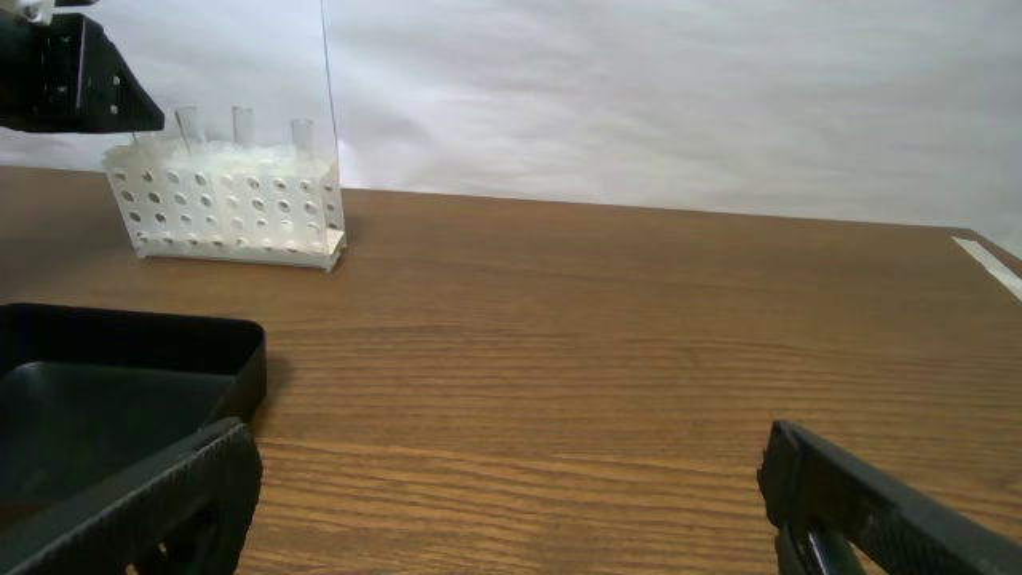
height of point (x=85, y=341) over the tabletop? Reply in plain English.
It's 2.4 centimetres up.
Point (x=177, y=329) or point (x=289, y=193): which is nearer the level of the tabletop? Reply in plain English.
Point (x=177, y=329) is lower.
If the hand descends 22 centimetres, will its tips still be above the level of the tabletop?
No.
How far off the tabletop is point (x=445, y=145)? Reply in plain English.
It's 5.9 centimetres up.
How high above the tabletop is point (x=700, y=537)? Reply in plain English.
Its height is 0.0 centimetres.
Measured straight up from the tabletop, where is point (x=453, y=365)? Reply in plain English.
It's 0.0 centimetres up.
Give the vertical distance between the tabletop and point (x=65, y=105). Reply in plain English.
Its height is 14.9 centimetres.
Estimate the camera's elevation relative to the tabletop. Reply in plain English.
The camera is at 24.8 centimetres.
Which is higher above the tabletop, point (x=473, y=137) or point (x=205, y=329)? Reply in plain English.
Point (x=473, y=137) is higher.
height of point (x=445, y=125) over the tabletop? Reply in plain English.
Its height is 8.1 centimetres.
